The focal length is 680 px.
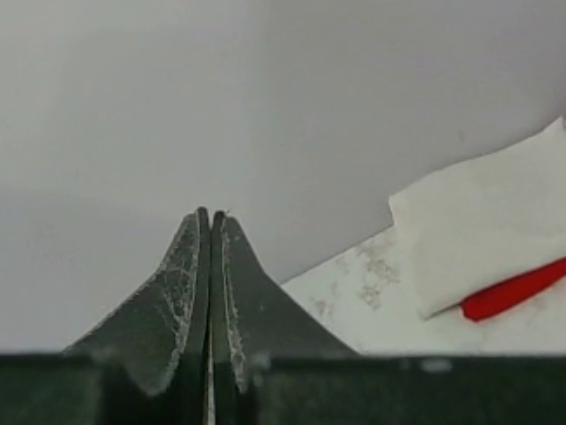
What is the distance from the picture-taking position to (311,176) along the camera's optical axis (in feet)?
3.21

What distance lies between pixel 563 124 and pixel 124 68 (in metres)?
0.58

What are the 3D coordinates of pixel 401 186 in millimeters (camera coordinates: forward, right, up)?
(998, 169, 40)

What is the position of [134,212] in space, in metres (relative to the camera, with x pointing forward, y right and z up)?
(0.995, -0.220, 0.001)

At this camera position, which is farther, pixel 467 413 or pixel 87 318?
pixel 87 318

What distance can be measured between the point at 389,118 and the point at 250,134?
0.19m

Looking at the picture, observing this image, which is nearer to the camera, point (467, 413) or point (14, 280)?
point (467, 413)

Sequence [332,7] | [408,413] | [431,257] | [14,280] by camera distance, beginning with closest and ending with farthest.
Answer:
[408,413] < [332,7] < [431,257] < [14,280]

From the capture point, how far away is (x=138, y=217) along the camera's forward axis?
3.288 ft

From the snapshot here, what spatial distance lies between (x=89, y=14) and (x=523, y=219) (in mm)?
582

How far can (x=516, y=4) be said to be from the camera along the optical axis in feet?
2.75

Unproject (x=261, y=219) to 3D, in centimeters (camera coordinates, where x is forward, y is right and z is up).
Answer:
(101.8, -3.4, -0.9)

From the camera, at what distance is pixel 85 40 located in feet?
2.70

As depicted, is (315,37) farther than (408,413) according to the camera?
Yes

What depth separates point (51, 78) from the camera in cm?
85.2

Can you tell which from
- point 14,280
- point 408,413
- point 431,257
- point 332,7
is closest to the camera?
point 408,413

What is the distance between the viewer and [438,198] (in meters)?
0.94

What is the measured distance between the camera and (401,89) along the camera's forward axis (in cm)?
90.1

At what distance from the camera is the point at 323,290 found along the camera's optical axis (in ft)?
3.39

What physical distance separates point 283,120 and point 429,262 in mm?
262

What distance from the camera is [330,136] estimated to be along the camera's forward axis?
93.8 centimetres

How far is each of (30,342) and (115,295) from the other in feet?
0.62

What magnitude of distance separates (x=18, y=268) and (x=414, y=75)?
66.2 cm
